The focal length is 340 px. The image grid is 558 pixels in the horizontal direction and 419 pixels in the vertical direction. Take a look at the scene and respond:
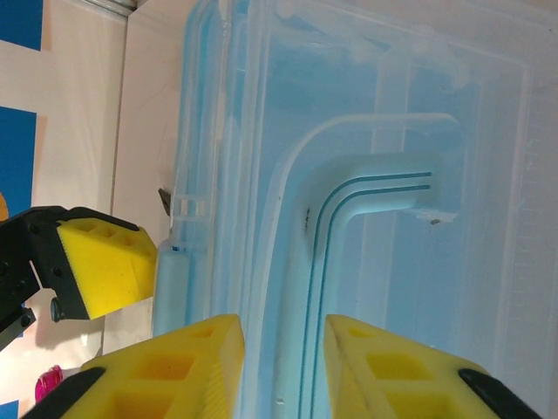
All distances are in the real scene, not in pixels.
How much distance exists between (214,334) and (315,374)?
0.231 ft

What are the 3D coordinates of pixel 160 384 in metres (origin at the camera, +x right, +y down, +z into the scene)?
(-0.020, 0.031, 0.059)

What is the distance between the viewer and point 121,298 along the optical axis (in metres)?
0.187

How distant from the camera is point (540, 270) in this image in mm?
174

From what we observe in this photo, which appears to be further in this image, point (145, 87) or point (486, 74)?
point (145, 87)

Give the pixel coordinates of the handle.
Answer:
(349, 219)

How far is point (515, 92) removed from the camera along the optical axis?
0.603 feet

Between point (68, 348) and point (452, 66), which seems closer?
point (452, 66)

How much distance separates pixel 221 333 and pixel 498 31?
0.221 meters

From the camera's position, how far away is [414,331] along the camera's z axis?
208 millimetres

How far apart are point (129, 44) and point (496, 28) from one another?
642 mm

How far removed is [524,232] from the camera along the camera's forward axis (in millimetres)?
178

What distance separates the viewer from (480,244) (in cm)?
19.0

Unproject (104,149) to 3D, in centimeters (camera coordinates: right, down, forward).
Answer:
(-35.4, -12.2, 69.5)

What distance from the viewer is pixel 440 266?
0.658 ft

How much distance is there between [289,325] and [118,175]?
627mm

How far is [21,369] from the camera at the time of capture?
2.101 feet

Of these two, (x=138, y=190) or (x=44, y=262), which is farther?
(x=138, y=190)
